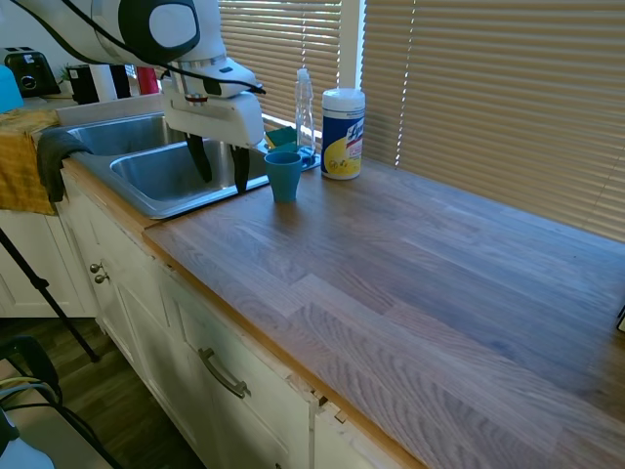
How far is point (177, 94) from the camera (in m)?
0.603
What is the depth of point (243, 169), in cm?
63.3
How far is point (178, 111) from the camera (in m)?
0.625
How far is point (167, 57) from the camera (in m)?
0.461
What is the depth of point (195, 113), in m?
0.602
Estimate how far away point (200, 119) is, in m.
0.603
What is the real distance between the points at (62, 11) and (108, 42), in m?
0.072
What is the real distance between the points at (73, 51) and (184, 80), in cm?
13.6
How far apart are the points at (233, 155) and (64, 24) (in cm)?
26.3
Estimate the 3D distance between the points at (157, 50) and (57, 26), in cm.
13.4
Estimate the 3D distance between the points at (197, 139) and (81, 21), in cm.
23.7
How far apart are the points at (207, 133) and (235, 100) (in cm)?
10.2
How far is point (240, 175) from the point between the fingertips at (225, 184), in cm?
6.4
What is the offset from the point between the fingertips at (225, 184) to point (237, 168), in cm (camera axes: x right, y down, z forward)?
3.5, -1.8, -6.0
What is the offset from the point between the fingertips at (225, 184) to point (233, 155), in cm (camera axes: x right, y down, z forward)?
3.1, -3.6, -7.1
